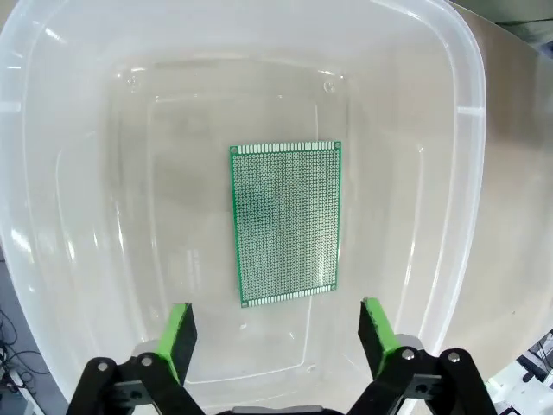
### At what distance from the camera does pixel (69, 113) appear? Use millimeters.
158 mm

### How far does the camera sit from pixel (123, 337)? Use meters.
0.21 m

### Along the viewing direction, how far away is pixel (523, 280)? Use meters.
0.38 m

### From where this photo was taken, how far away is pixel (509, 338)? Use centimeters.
43 cm

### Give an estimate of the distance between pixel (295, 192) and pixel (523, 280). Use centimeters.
43 cm

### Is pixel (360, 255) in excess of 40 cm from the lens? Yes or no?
no

